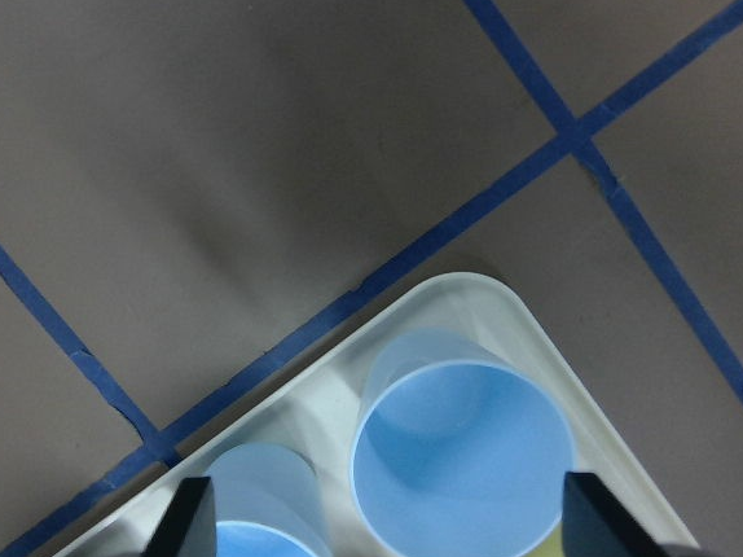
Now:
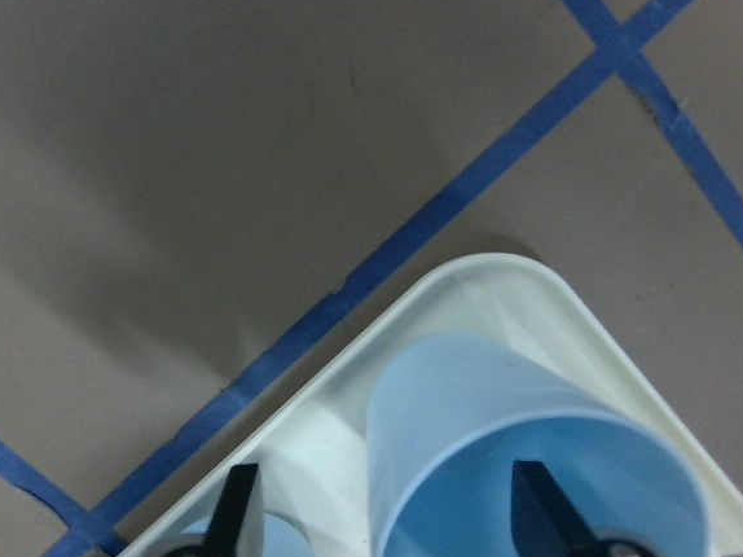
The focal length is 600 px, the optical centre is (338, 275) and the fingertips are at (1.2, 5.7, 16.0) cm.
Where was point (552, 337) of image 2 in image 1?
[511, 341]
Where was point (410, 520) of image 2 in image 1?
[382, 447]
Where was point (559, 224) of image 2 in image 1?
[523, 258]
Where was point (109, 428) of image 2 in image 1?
[182, 371]
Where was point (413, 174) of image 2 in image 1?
[417, 212]
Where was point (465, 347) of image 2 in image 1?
[443, 339]
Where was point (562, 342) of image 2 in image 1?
[518, 345]
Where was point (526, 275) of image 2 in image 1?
[493, 292]
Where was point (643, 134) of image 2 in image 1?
[590, 198]
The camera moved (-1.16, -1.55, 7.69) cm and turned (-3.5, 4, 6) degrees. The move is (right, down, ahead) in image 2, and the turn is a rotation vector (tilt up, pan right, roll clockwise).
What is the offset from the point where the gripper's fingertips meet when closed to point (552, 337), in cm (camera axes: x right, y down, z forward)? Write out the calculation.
In image 1: (511, 341)
Lens distortion: small
Without the rotation = (511, 341) rotated by (3.5, -4, -6) degrees = (470, 287)
Shift in x = 470 - 552 = -82 px
Pixels from centre = 470 - 338 = 132 px
Depth = (focal length * move right - pixels from centre * move ahead) / shift = (600 * (-1.16) - 132 * 7.69) / (-82) = (-696 - 1015.08) / (-82) = -1711.08 / (-82) = 20.9 cm
Right of the camera = (x - centre x) * depth / focal length = (552 - 338) * 20.9 / 600 = 7.5 cm
Down from the camera = (y - centre y) * depth / focal length = (337 - 275) * 20.9 / 600 = 2.2 cm
Offset = (right, down, depth) - fingertips = (7.5, 2.2, 20.9) - (1.2, 5.7, 16.0) = (6.3, -3.5, 4.9) cm
Would the fingertips close on that exact spot? no
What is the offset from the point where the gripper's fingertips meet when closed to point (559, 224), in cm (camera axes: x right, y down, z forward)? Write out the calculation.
In image 1: (523, 258)
Lens distortion: small
Without the rotation = (523, 258) rotated by (3.5, -4, -6) degrees = (474, 205)
Shift in x = 474 - 559 = -85 px
Pixels from centre = 474 - 338 = 136 px
Depth = (focal length * move right - pixels from centre * move ahead) / shift = (600 * (-1.16) - 136 * 7.69) / (-85) = (-696 - 1045.84) / (-85) = -1741.84 / (-85) = 20.5 cm
Right of the camera = (x - centre x) * depth / focal length = (559 - 338) * 20.5 / 600 = 7.6 cm
Down from the camera = (y - centre y) * depth / focal length = (224 - 275) * 20.5 / 600 = -1.7 cm
Offset = (right, down, depth) - fingertips = (7.6, -1.7, 20.5) - (1.2, 5.7, 16.0) = (6.4, -7.4, 4.5) cm
Would the fingertips close on that exact spot? no
